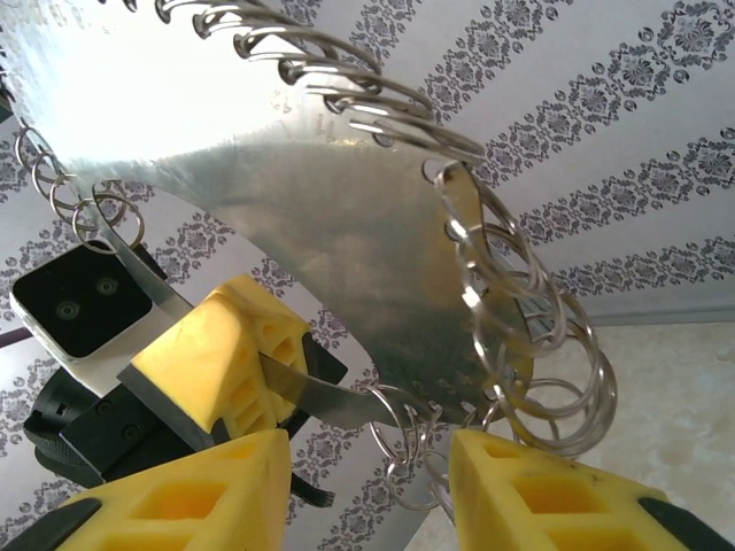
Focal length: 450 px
Operator: What's the camera's distance to the point at <2, 405>?
1: 30.0 cm
2: 65.2 cm
3: 141.8 cm
Robot: 2
Operator: What's the camera's distance to the point at <236, 327>?
1: 23.2 cm
2: 13.7 cm
Robot: 2
Operator: What's the camera's distance to the point at <280, 233>?
1: 9.7 cm
2: 4.8 cm
3: 2.4 cm
4: 1.2 cm
Robot: 1
Operator: What's the camera's distance to the point at <634, 428>?
1: 57.9 cm
2: 92.1 cm
Robot: 1
Operator: What's the camera's distance to the point at <246, 464>?
1: 12.7 cm
2: 7.4 cm
3: 21.8 cm
4: 4.3 cm
Robot: 2
Operator: What's the camera's distance to the point at <424, 139>?
1: 3.8 cm
2: 6.5 cm
3: 18.9 cm
4: 11.1 cm
Robot: 2
Operator: The point at <275, 171>: less than 20 cm from camera?
1: Yes
2: No
Robot: 1
